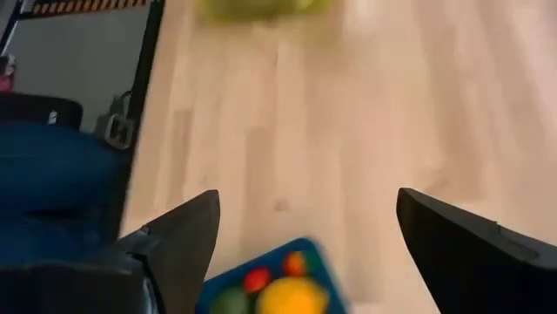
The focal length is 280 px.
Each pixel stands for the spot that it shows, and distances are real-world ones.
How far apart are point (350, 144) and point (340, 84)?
0.340 feet

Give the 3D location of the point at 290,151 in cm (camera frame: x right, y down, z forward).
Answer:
(2.0, -1.0, 42.2)

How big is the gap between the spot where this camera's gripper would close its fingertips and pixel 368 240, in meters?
0.294

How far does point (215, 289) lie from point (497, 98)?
470 mm

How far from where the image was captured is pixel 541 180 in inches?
14.15

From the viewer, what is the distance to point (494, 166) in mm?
373

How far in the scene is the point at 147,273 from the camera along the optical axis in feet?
0.204

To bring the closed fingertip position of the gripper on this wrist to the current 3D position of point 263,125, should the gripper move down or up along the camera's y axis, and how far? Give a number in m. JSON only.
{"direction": "up", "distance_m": 0.070}

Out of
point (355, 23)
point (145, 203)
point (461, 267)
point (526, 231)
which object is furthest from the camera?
point (355, 23)

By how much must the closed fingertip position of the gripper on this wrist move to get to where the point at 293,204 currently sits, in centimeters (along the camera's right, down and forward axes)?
(1.3, 4.6, 28.6)

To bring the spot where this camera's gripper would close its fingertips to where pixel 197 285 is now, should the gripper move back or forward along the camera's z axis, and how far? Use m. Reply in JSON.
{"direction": "back", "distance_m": 0.020}

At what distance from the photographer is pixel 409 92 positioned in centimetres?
42.6

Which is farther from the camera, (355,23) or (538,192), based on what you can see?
(355,23)

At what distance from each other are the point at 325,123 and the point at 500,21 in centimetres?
32.8

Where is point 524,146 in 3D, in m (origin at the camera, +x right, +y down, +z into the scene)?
(0.334, -0.016, 0.376)

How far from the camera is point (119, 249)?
6.5 cm

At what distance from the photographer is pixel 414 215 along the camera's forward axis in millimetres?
92

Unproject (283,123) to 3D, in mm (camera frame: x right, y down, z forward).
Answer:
(10, -54, 439)

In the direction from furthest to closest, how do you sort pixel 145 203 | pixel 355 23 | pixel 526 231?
pixel 355 23 → pixel 145 203 → pixel 526 231

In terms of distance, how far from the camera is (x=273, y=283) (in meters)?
0.318

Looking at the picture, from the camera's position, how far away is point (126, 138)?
1.500 feet

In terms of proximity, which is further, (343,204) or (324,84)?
(324,84)

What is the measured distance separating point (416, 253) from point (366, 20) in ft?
1.591

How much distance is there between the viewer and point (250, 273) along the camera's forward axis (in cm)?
33.3

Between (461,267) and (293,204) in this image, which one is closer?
(461,267)

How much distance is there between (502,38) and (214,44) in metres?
0.471

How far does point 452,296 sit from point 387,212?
316mm
